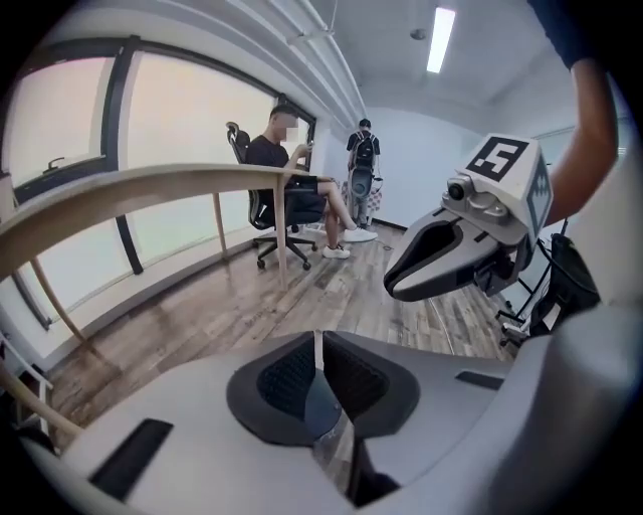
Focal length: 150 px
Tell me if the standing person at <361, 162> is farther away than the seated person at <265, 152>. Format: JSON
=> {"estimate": true}
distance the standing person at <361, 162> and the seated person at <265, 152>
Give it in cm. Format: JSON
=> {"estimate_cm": 151.4}
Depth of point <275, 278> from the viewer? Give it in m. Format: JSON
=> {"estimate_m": 1.114}
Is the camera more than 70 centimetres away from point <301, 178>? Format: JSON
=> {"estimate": true}
